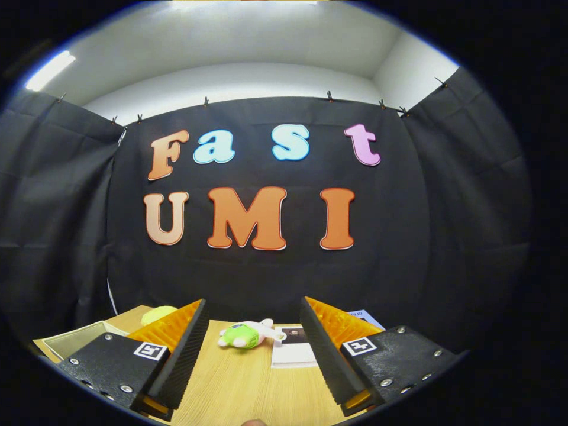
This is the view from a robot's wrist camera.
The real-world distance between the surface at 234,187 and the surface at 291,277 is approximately 54.7 cm.
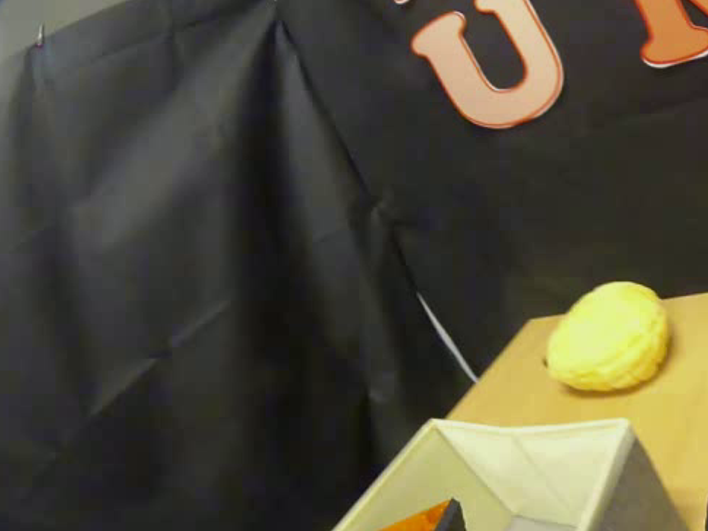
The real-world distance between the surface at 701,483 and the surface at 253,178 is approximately 105.4 cm.
